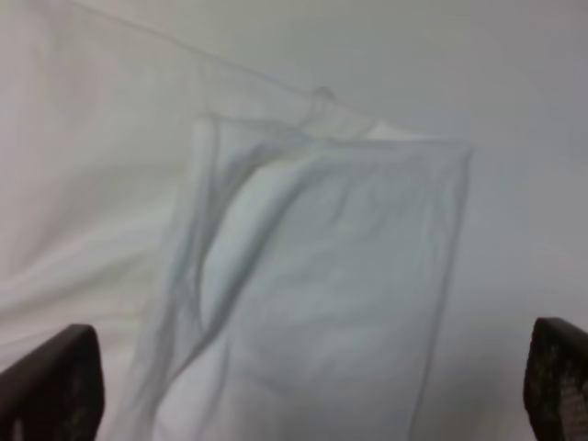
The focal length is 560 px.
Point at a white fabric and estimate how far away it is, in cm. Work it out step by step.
Position in the image: (290, 325)
Opposite edges: (166, 265), (434, 325)
Size in pixels = sqrt((434 - 166)^2 + (325 - 265)^2) = 275 px
True size: about 17.5 cm
Depth = focal length * true size / size in pixels = 560 * 17.5 / 275 = 35.6 cm
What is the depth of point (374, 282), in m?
0.352
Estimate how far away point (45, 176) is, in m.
0.296
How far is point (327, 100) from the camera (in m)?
0.332
